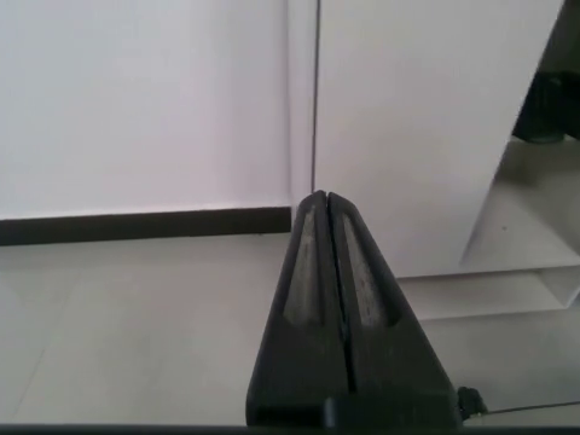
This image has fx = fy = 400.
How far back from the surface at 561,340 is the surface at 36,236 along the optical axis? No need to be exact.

109mm

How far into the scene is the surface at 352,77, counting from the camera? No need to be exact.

319mm

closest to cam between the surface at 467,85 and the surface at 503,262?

the surface at 467,85

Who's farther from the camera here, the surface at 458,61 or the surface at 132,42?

the surface at 132,42

